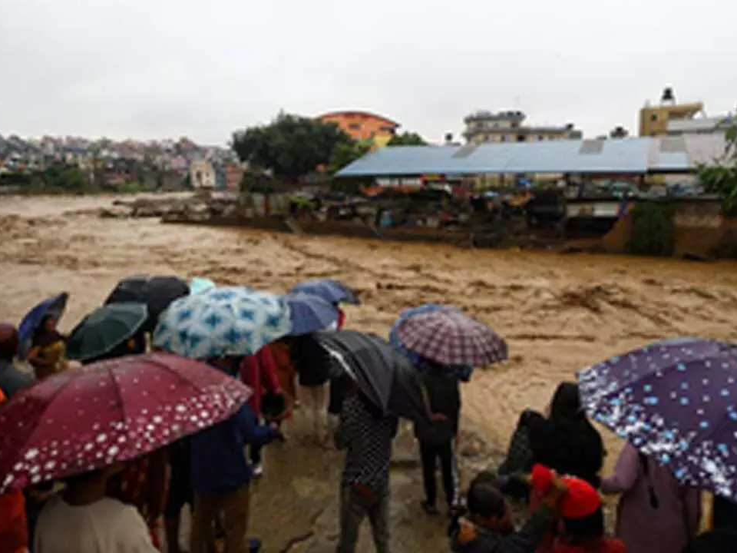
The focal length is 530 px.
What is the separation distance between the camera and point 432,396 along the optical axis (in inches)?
127

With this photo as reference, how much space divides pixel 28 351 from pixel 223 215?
22734 mm

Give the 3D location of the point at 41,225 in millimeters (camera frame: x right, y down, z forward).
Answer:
(-17246, -2695, 28431)

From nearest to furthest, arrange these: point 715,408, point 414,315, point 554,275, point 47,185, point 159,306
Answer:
1. point 715,408
2. point 414,315
3. point 159,306
4. point 554,275
5. point 47,185

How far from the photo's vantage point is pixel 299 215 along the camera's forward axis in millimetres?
23295

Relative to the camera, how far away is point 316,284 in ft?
16.9

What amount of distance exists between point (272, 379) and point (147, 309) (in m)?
1.30

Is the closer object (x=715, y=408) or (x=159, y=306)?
(x=715, y=408)

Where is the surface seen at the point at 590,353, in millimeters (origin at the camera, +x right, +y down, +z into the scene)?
(3512, 1218, 8163)

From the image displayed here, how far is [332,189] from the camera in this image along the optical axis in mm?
28960

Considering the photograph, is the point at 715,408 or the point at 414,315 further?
the point at 414,315

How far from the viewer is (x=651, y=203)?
53.8 feet

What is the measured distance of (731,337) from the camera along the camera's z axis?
347 inches

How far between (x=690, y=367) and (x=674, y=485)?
0.65 metres

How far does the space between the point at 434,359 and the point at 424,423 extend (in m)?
0.40

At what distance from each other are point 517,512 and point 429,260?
13.4 m

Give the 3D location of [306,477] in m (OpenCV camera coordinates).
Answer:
(-0.50, 1.63, 4.28)

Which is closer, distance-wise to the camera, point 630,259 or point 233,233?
point 630,259

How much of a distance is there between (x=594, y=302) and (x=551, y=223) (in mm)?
7656

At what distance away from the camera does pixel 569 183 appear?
1985 cm

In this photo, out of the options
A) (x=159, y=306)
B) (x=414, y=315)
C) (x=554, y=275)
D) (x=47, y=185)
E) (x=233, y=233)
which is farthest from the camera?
(x=47, y=185)

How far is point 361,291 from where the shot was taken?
491 inches

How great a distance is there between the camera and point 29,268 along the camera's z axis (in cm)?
1585
